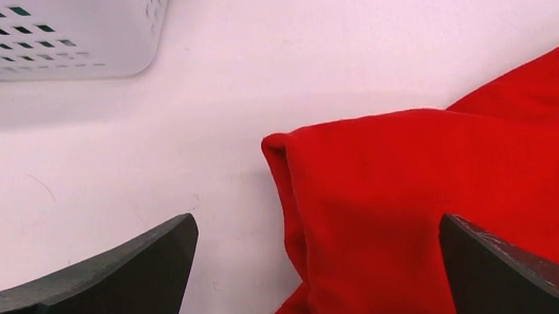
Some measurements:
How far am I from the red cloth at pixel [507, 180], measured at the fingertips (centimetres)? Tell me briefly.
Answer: The red cloth at pixel [507, 180] sits 9.7 cm from the gripper's fingertips.
